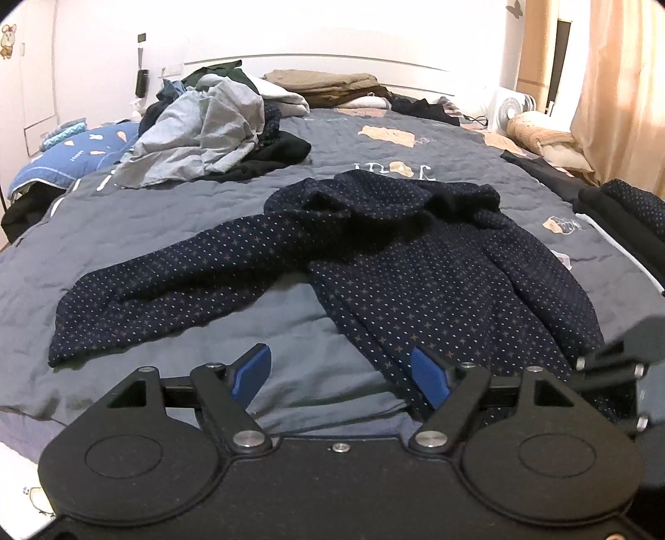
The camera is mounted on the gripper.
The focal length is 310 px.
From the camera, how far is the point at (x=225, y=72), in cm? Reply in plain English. Maybe 89.6 cm.
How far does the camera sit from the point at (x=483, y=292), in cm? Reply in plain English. The depth is 28.8 cm.
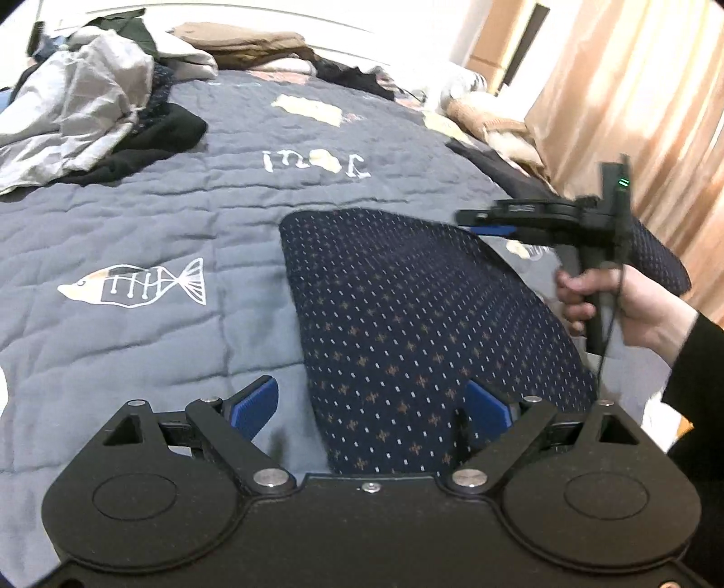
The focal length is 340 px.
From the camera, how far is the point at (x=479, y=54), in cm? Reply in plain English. Maybe 163.5 cm.
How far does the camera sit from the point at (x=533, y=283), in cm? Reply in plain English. The depth is 43.3 cm.
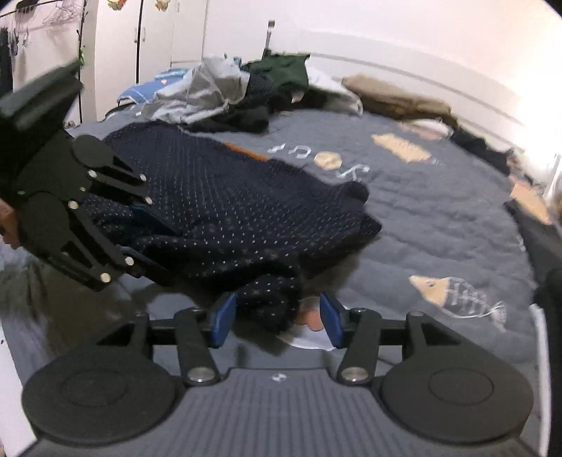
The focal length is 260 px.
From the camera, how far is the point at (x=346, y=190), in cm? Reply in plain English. Maybe 33.0 cm.
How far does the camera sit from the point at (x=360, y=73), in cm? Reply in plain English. The depth is 141.6 cm.
